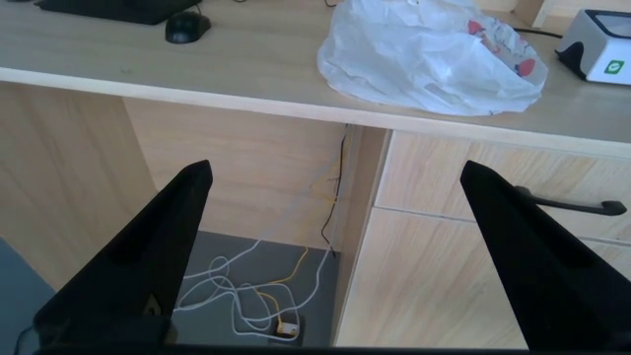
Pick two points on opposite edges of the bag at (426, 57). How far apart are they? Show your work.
Physical size ≈ 28.7 cm
Endpoints: (317, 57), (538, 57)
Apparent size = 538 − 317 = 221 px
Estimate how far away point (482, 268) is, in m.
0.53
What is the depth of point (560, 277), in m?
0.08
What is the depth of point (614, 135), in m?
0.36
